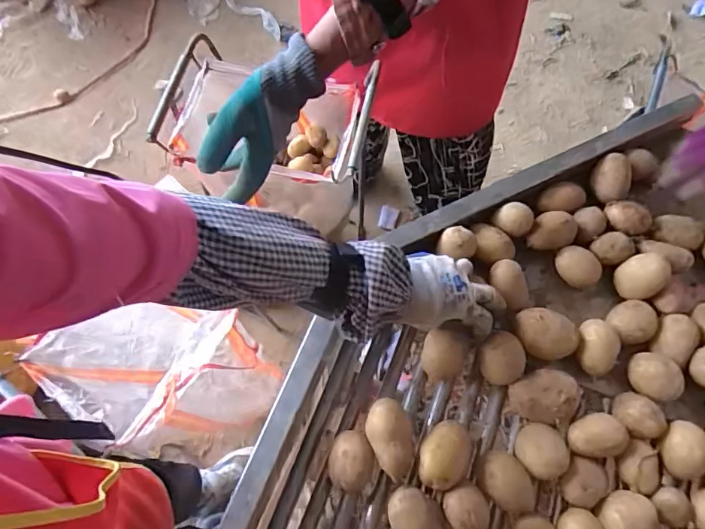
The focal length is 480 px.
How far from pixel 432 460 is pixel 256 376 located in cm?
65.0

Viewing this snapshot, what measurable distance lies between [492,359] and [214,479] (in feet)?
2.98

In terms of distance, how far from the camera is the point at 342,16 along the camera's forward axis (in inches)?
17.53

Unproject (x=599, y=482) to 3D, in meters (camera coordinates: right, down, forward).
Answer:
(0.257, 0.227, 0.503)

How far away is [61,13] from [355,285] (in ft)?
6.68

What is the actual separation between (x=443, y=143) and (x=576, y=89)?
93.3 centimetres

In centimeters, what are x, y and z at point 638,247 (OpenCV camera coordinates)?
(36.6, -2.2, 62.1)

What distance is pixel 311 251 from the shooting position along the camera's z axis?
0.43 meters

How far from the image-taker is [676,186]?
59.5 centimetres

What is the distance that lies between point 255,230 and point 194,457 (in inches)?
42.36

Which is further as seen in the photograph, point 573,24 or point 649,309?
point 573,24

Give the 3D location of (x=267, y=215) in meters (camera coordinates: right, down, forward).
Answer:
(-0.074, -0.043, 0.424)

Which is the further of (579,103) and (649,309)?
(579,103)

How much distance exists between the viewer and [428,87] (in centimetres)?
87.4

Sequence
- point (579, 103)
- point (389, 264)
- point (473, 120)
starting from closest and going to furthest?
point (389, 264), point (473, 120), point (579, 103)

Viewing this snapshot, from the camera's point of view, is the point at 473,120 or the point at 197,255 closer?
the point at 197,255

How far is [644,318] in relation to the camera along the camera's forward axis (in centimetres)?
58.0

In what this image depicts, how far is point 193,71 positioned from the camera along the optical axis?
0.84 metres

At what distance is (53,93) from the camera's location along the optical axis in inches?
67.84

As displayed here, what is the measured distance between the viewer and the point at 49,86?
1.74m

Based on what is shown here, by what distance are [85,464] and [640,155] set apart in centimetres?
75.7

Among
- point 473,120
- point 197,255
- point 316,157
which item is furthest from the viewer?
point 316,157

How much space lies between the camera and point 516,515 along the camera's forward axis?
502 millimetres
